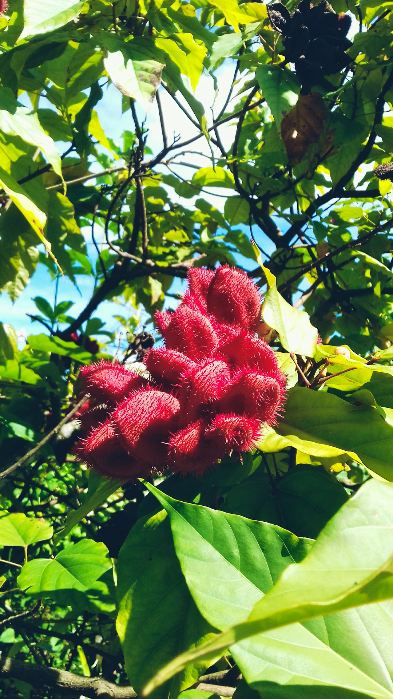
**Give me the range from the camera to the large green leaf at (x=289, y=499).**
14.2 inches

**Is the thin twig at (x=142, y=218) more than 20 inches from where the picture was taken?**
yes

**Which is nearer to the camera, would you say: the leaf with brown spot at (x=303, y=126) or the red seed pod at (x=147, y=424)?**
the red seed pod

